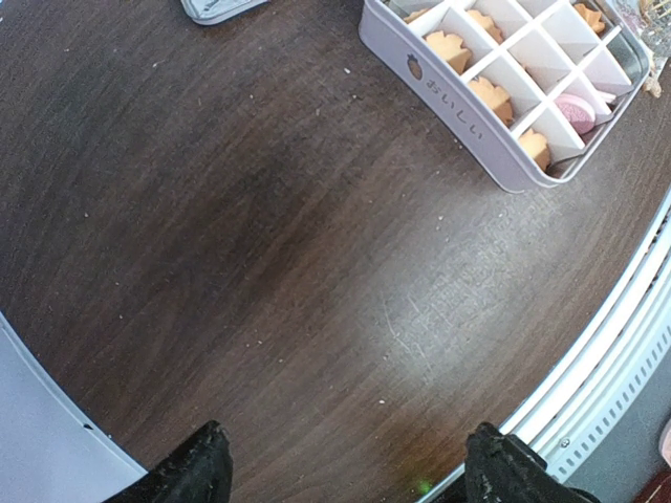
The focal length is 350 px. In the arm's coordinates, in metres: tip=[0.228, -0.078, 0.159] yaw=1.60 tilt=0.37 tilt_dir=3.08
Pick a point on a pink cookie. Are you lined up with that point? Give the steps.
Pink cookie: pixel (574, 107)
Where the gripper would land: (340, 325)
Gap right in the picture: about 0.163 m
Gap up in the picture: about 0.157 m
Picture right, in the arm's axes = (cos(yaw), sin(yaw)) = (cos(1.60), sin(1.60)) = (-0.029, 1.000)
Picture up, in the arm's axes = (-sin(yaw), cos(yaw)) = (-1.000, -0.029)
Move = gap right * picture right + gap up * picture up = 0.163 * (-0.029, 1.000) + 0.157 * (-1.000, -0.029) = (-0.162, 0.158) m
Target = tip + move = (0.228, -0.078) + (-0.162, 0.158) = (0.066, 0.080) m
Distance to move = sqrt((-0.162)^2 + 0.158^2) = 0.226 m
Lined up (within 0.02 m)? 0.226 >= 0.02, so no
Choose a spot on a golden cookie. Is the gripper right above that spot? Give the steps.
Golden cookie: pixel (446, 46)
Where the gripper would land: (340, 325)
Gap right in the picture: about 0.070 m
Gap up in the picture: about 0.193 m
Picture right, in the arm's axes = (cos(yaw), sin(yaw)) = (cos(1.60), sin(1.60)) = (-0.029, 1.000)
Picture up, in the arm's axes = (-sin(yaw), cos(yaw)) = (-1.000, -0.029)
Move = gap right * picture right + gap up * picture up = 0.070 * (-0.029, 1.000) + 0.193 * (-1.000, -0.029) = (-0.195, 0.064) m
Target = tip + move = (0.228, -0.078) + (-0.195, 0.064) = (0.033, -0.014) m
Distance to move = sqrt((-0.195)^2 + 0.064^2) = 0.205 m
Lined up (within 0.02 m)? 0.205 >= 0.02, so no
